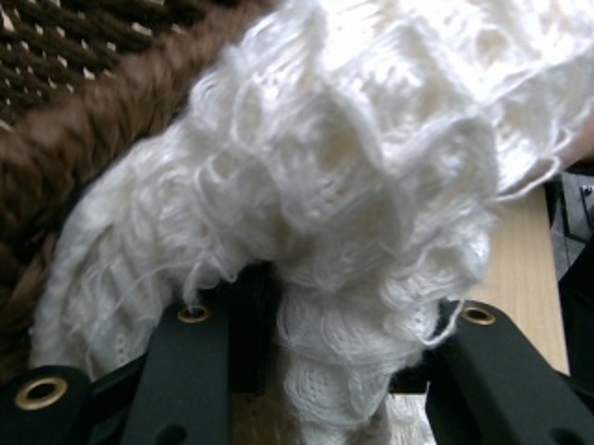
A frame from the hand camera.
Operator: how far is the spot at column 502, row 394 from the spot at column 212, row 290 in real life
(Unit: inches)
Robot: Just about 2 in.
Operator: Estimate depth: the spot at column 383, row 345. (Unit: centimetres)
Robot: Approximately 7 cm.
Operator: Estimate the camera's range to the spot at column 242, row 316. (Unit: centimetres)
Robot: The camera is 8 cm from the spot at column 242, row 316.
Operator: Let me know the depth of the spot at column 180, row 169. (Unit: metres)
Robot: Estimated at 0.07 m.
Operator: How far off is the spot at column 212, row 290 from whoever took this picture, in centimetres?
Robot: Roughly 8 cm.
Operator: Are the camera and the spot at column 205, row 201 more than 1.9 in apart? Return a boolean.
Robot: True
